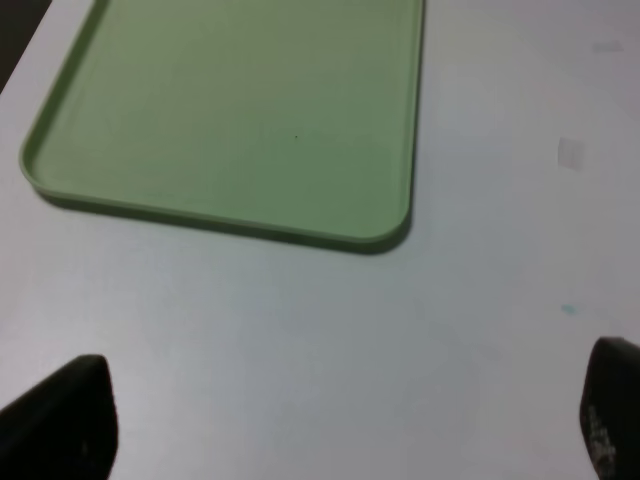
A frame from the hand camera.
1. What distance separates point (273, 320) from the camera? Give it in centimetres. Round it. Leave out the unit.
38
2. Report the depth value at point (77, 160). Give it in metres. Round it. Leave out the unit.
0.43
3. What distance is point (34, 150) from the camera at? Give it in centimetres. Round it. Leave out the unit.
43
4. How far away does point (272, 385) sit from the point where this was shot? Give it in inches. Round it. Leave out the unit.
14
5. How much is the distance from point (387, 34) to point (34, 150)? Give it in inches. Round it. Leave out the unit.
12
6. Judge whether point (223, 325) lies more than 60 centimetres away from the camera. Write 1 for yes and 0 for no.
0
